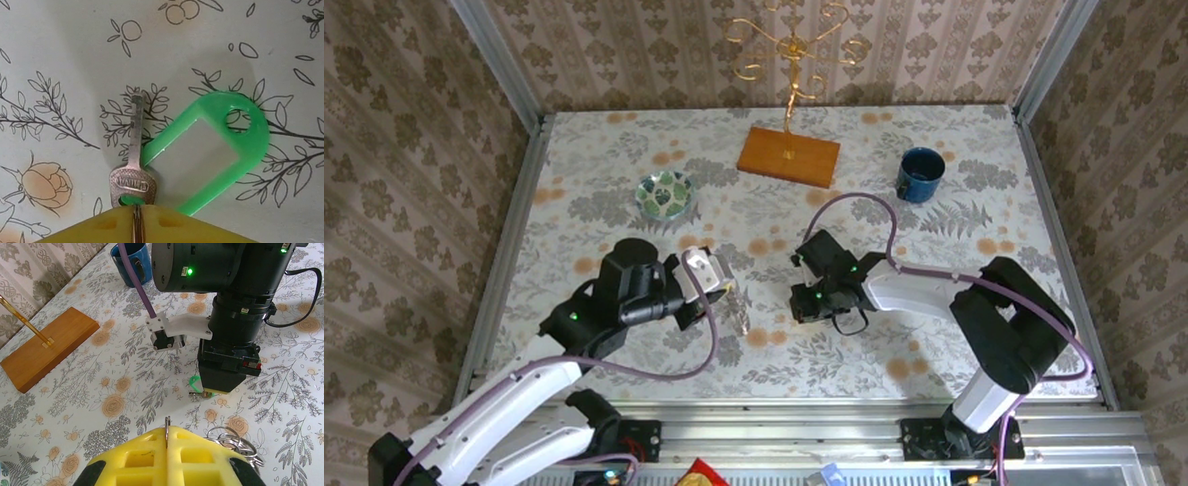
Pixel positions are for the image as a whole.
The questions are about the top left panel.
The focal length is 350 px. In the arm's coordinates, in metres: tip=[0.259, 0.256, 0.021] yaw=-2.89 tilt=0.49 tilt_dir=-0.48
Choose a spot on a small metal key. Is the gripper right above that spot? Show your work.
Small metal key: at (133, 175)
Spot straight below the gripper: (148, 208)
Offset right in the image ≈ -0.003 m
Offset up in the image ≈ 0.011 m
Image right, in the arm's axes = (cos(yaw), sin(yaw)) = (cos(-2.89), sin(-2.89)) = (-0.969, -0.249)
Image up, in the arm's axes = (-sin(yaw), cos(yaw)) = (0.249, -0.969)
Move = offset right × image right + offset up × image up = -0.003 × (-0.969, -0.249) + 0.011 × (0.249, -0.969) = (0.006, -0.010) m
New position = tip + move = (0.259, 0.256) + (0.006, -0.010) = (0.265, 0.246) m
Length of the move = √(0.006² + (-0.010)²) = 0.012 m
Lined up (within 0.02 m)? 0.012 < 0.02, so yes
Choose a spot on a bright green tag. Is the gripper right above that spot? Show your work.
Bright green tag: at (208, 153)
Spot straight below the gripper: (148, 208)
Offset right in the image ≈ 0.016 m
Offset up in the image ≈ 0.019 m
Image right, in the arm's axes = (cos(yaw), sin(yaw)) = (cos(-2.89), sin(-2.89)) = (-0.969, -0.249)
Image up, in the arm's axes = (-sin(yaw), cos(yaw)) = (0.249, -0.969)
Move = offset right × image right + offset up × image up = 0.016 × (-0.969, -0.249) + 0.019 × (0.249, -0.969) = (-0.011, -0.022) m
New position = tip + move = (0.259, 0.256) + (-0.011, -0.022) = (0.248, 0.234) m
Length of the move = √((-0.011)² + (-0.022)²) = 0.025 m
Lined up (within 0.02 m)? 0.025 ≥ 0.02, so no
